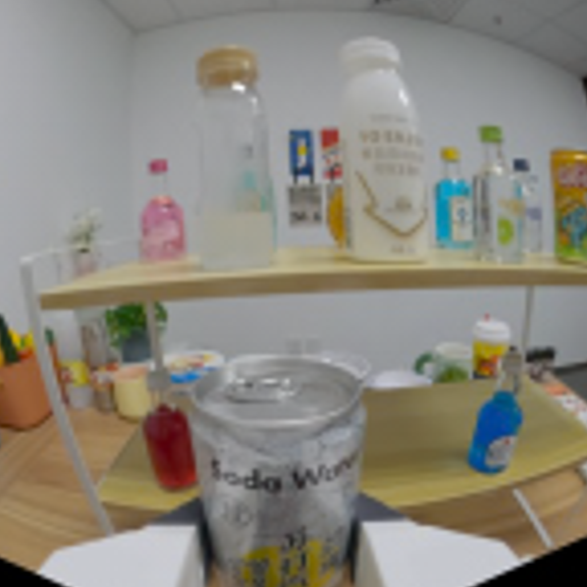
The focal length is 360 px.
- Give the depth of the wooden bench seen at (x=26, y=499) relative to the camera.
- 35.6 cm.
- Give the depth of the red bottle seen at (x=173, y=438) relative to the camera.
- 23.0 cm.
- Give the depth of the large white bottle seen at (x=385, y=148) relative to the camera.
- 18.5 cm.
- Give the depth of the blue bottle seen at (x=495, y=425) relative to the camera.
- 22.7 cm.
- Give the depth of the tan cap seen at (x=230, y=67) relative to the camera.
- 18.1 cm.
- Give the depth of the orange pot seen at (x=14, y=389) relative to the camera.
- 51.9 cm.
